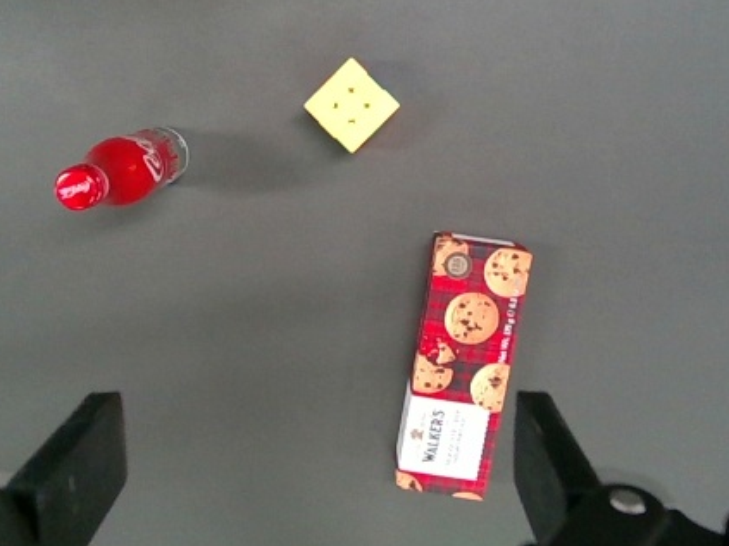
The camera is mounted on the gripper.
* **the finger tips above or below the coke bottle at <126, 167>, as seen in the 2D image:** below
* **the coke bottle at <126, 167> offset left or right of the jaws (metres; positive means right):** -0.15
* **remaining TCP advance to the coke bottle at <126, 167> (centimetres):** 32
